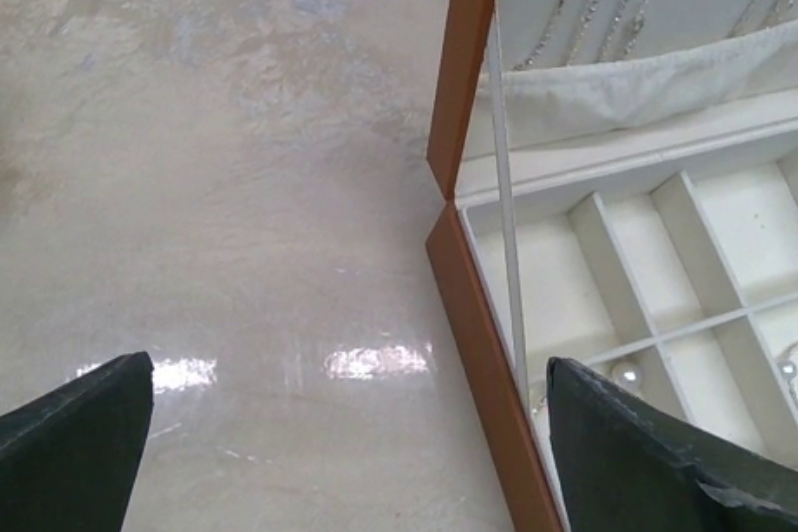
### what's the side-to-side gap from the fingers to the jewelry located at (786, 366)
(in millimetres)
229mm to the right

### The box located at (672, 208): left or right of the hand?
right

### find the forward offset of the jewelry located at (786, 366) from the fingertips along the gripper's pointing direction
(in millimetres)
118mm

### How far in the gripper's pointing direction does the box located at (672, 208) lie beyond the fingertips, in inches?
7.2in

